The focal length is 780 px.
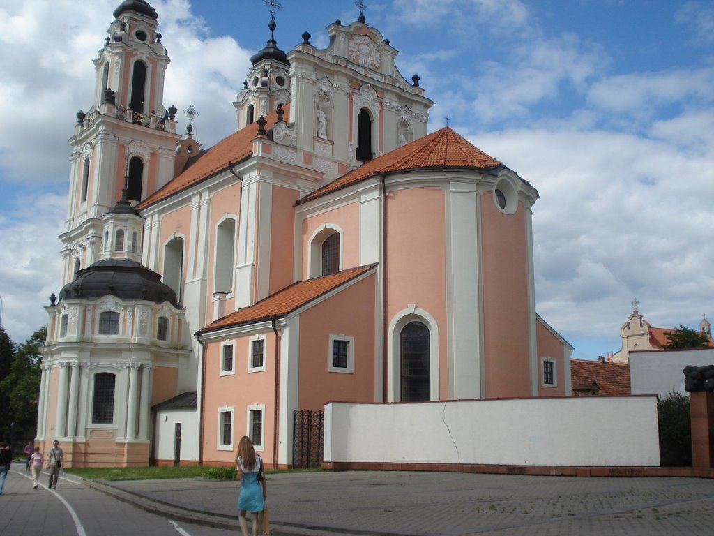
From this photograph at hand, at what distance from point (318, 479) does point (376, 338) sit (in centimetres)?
841

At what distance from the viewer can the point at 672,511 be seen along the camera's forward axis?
10992 millimetres

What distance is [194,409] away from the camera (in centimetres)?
3041

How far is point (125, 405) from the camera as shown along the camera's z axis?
108 feet

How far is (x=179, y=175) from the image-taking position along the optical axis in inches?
1812

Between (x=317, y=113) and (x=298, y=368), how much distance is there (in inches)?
526

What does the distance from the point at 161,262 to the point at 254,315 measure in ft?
42.6

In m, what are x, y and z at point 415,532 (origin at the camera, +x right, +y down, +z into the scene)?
(0.72, 3.29, 9.72)

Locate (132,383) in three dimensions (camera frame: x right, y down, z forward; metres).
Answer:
(-9.45, 4.85, 32.91)

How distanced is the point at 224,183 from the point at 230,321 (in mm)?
7536

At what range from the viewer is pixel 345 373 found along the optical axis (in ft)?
86.1

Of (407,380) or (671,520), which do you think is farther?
(407,380)

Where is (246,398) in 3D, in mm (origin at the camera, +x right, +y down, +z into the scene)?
(-3795, 4489, 26875)

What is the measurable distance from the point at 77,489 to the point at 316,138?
58.7 ft

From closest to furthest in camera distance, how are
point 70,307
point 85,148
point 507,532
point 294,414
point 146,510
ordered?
point 507,532 → point 146,510 → point 294,414 → point 70,307 → point 85,148

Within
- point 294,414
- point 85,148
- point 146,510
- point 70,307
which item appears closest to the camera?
point 146,510

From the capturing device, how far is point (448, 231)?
88.3 feet

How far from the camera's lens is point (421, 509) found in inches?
481

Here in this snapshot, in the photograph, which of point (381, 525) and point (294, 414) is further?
point (294, 414)

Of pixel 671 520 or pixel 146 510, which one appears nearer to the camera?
pixel 671 520

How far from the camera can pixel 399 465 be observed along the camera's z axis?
70.0 ft

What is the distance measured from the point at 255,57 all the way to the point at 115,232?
20620mm

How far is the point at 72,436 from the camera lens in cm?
3219
